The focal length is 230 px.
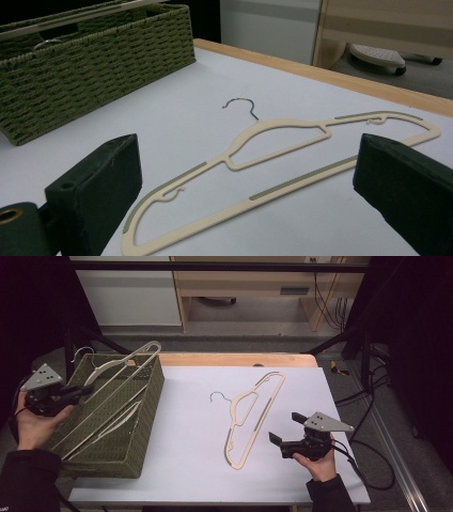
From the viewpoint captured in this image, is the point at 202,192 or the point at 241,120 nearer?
the point at 202,192

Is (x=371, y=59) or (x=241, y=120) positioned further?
(x=371, y=59)

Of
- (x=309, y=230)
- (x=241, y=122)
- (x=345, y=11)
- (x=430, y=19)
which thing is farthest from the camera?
(x=345, y=11)

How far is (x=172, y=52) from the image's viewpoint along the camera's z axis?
0.491m

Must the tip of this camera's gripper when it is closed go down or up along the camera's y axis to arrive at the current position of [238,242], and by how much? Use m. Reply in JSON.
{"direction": "down", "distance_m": 0.100}

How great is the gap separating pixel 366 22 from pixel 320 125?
3.915ft

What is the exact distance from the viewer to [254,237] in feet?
0.723

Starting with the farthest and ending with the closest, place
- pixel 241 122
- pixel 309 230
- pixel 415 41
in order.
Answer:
1. pixel 415 41
2. pixel 241 122
3. pixel 309 230

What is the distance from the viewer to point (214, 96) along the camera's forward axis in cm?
42.3

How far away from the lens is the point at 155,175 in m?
0.289

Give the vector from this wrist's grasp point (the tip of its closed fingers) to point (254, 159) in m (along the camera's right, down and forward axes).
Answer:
(0.028, 0.031, 0.185)

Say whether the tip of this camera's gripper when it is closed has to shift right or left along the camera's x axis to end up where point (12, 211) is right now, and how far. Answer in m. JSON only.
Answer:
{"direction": "left", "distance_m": 0.061}

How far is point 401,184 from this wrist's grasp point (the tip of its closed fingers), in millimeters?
62

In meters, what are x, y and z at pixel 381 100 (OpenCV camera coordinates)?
(0.252, -0.045, 0.373)

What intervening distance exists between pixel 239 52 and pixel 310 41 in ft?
3.290

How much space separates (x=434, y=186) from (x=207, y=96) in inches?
14.98

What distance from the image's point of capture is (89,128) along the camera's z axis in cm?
37.7

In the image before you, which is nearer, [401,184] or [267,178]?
[401,184]

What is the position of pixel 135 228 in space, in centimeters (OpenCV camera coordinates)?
(-9.1, 10.3, 23.6)

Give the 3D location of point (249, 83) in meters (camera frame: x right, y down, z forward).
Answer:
(0.046, -0.087, 0.450)

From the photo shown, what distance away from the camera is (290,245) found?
8.36 inches

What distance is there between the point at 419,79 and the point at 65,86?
1909mm

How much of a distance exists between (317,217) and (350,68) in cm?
175.0

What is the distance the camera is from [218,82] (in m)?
0.462

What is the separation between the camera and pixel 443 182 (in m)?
0.061

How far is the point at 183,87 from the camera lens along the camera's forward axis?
1.494ft

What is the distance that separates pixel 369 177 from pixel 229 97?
0.343 m
